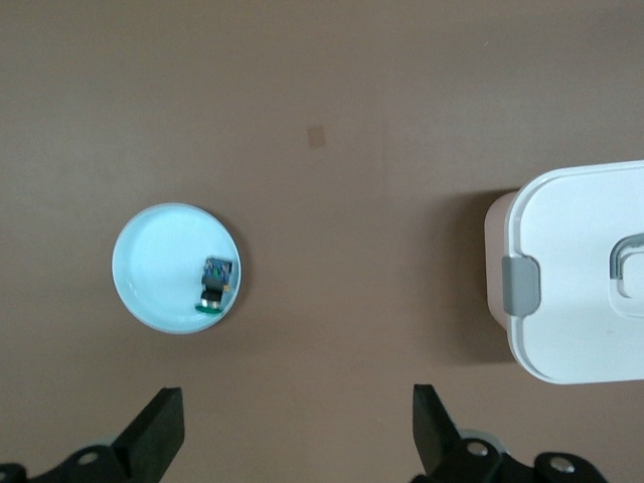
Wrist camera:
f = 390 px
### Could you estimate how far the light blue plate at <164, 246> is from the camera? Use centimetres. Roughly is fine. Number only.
57

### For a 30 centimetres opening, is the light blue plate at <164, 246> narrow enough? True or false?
true

